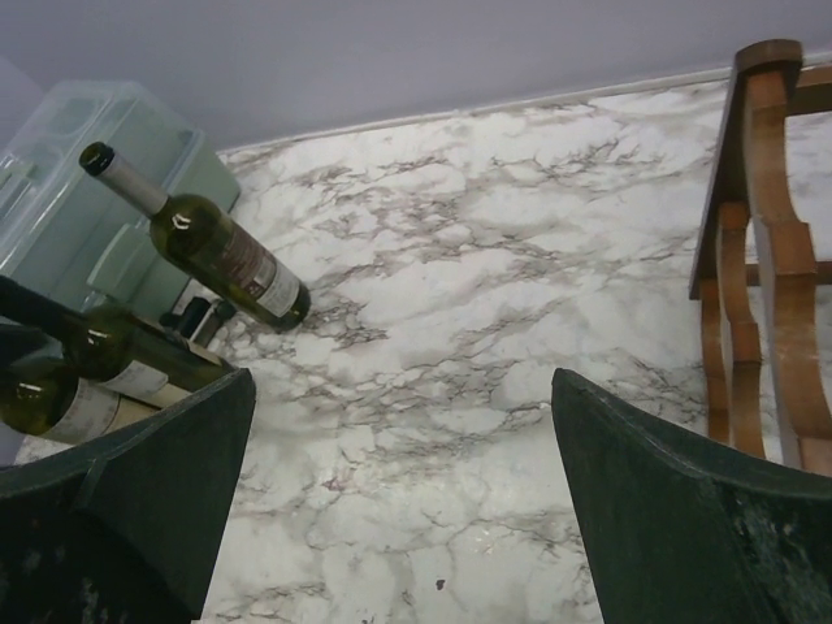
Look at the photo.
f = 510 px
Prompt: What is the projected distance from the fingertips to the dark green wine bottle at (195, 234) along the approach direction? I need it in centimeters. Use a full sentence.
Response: Projected onto the approach axis, the distance from the fingertips to the dark green wine bottle at (195, 234) comes to 28.9 cm.

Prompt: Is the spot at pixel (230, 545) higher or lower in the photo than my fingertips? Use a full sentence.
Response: The spot at pixel (230, 545) is lower in the photo.

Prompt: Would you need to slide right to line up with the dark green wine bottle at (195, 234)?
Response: No.

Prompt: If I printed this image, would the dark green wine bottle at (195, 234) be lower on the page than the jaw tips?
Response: No.

